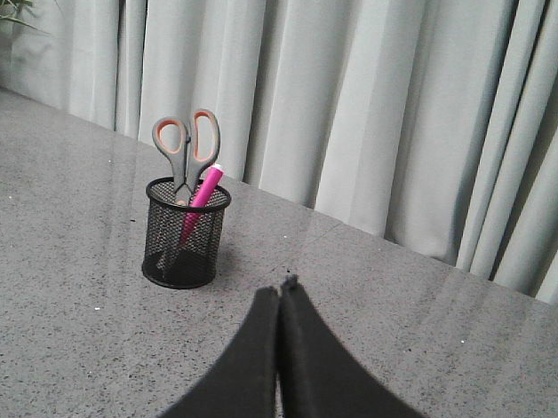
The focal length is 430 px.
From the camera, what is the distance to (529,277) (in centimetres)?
62.7

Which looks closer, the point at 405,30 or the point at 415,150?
the point at 405,30

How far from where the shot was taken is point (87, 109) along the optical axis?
3.290ft

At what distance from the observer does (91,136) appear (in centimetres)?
89.9

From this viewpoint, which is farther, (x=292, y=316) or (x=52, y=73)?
(x=52, y=73)

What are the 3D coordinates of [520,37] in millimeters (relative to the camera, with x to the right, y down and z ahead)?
(313, -223, 563)

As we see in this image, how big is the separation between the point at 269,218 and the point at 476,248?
31.5 centimetres

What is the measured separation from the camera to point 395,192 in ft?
2.314

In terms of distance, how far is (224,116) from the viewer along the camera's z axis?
0.790 metres

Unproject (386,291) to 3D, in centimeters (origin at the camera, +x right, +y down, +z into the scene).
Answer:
(13.4, 10.3, 54.6)

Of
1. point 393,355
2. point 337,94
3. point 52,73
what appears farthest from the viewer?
point 52,73

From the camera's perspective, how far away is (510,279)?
2.083ft

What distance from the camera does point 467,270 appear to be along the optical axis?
66.6 cm

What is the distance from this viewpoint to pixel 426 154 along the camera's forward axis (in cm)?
66.6

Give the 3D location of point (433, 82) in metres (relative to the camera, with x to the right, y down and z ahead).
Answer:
(0.228, -0.188, 0.642)

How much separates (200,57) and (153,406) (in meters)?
0.663

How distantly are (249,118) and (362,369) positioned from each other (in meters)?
0.746

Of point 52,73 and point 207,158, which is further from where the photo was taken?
point 52,73

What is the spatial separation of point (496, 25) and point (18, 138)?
0.804m

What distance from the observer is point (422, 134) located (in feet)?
2.179

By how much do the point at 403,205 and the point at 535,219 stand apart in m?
0.183

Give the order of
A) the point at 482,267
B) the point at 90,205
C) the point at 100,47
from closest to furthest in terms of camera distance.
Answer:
the point at 90,205
the point at 482,267
the point at 100,47

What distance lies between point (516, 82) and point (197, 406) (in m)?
0.642
